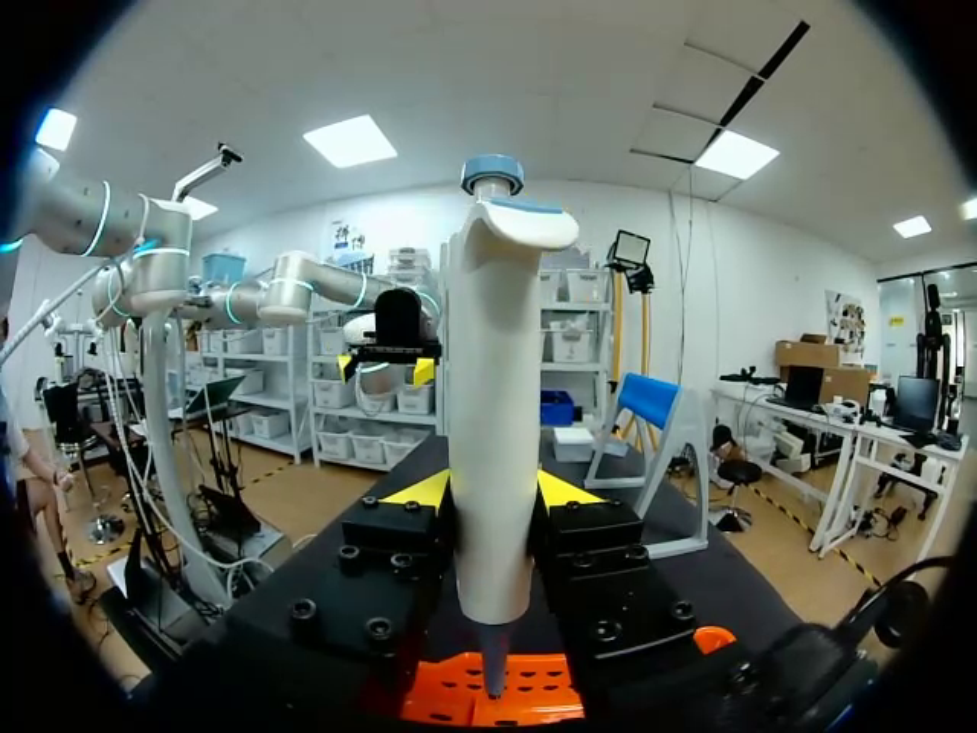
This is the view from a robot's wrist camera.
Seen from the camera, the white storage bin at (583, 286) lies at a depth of 214.7 cm.
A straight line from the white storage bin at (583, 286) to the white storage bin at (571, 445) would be 154.9 cm long.
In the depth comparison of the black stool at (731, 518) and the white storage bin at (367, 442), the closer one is the black stool.
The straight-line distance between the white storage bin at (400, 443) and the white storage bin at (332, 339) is 101.0 cm.
